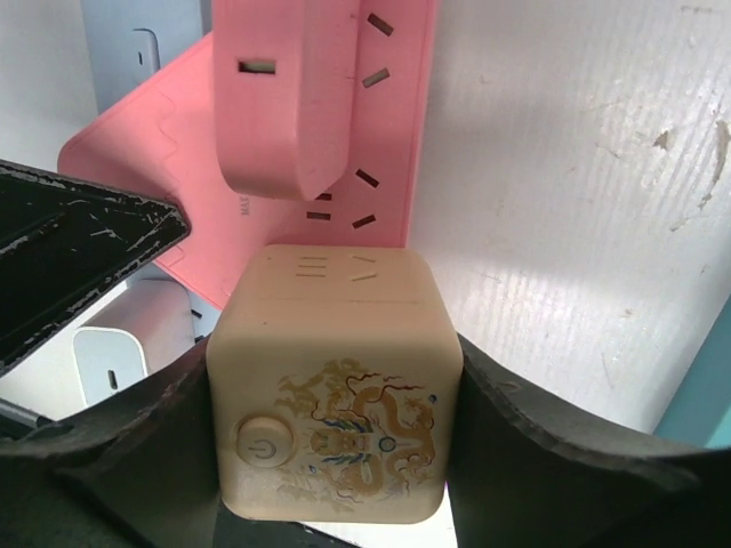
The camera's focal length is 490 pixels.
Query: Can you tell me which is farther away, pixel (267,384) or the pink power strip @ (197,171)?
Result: pink power strip @ (197,171)
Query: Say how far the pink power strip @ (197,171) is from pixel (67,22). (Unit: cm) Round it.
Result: 11
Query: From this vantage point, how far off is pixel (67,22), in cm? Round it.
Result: 21
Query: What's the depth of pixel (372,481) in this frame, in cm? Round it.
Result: 11
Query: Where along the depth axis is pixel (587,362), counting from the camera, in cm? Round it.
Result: 19
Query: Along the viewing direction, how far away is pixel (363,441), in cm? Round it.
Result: 11
